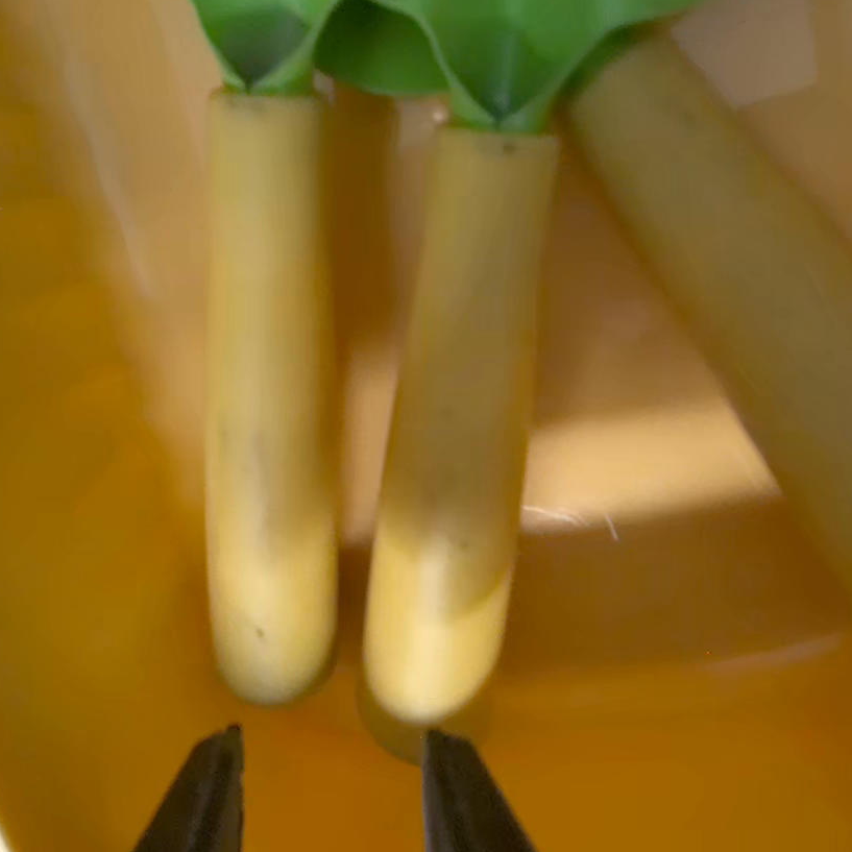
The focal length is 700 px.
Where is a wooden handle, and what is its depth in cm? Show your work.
Position in the image: (269, 437)
Edge pixels: (264, 96), (273, 703)
Size in the image = √((273 − 264)² + (703 − 96)²) = 607 px
Actual size ≈ 9.7 cm
Distance from the camera = focal length × actual size / size in the image = 700 × 9.7 / 607 = 11.2 cm
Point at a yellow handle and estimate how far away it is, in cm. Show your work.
Position in the image: (449, 498)
Edge pixels: (424, 724), (492, 134)
Size in the image = √((492 − 424)² + (724 − 134)²) = 594 px
Actual size ≈ 8.9 cm
Distance from the camera = focal length × actual size / size in the image = 700 × 8.9 / 594 = 10.5 cm
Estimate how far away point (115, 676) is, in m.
0.118
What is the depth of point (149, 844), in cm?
7.4
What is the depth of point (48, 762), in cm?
10.5
